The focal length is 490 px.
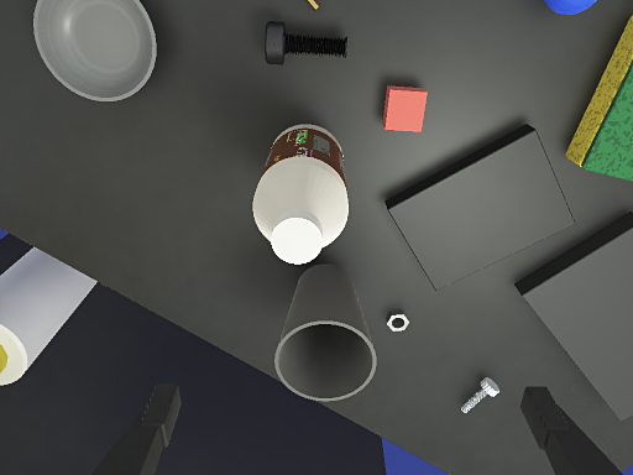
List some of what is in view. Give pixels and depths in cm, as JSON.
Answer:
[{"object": "bolt", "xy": [296, 43], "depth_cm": 36.8}, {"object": "nut", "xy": [397, 324], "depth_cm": 49.6}, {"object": "bottle", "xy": [302, 193], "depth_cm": 30.2}, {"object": "cup", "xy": [325, 348], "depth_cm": 45.0}, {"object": "bowl", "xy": [97, 46], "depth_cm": 38.6}, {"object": "block", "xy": [404, 108], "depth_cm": 38.7}]

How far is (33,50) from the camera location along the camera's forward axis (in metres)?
0.392

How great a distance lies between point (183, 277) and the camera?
48.1 cm

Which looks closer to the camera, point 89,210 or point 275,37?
point 275,37

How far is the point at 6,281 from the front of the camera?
54.3 cm

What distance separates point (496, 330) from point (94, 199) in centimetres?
41.1

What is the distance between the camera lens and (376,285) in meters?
0.481

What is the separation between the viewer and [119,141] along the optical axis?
16.65 inches

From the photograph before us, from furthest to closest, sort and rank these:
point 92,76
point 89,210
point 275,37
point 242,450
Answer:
1. point 242,450
2. point 89,210
3. point 92,76
4. point 275,37

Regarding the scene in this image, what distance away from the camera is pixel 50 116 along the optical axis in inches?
16.32

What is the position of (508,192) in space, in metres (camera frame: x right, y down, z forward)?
(0.162, -0.038, 0.415)

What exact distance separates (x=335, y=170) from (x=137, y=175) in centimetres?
19.9

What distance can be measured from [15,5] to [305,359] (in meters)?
0.365

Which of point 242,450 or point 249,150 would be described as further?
point 242,450

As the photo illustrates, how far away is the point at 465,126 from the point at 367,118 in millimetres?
82

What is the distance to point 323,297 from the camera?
40.5 centimetres

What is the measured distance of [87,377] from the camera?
2.424 feet

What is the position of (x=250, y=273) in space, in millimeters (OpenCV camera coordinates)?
(-64, 35, 478)
